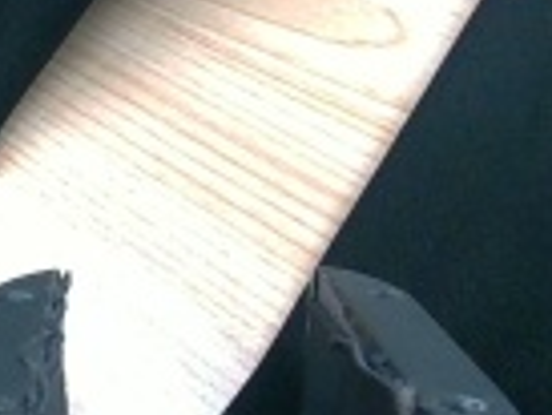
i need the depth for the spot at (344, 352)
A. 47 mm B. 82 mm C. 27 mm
B. 82 mm
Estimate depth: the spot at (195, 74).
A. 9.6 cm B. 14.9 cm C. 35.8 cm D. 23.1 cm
B. 14.9 cm
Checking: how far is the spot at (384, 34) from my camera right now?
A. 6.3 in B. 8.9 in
A. 6.3 in
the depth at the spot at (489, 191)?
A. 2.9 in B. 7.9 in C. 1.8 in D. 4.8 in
D. 4.8 in
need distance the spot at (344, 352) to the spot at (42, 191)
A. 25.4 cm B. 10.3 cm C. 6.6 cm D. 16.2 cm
C. 6.6 cm
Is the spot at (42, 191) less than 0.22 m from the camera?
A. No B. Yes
B. Yes
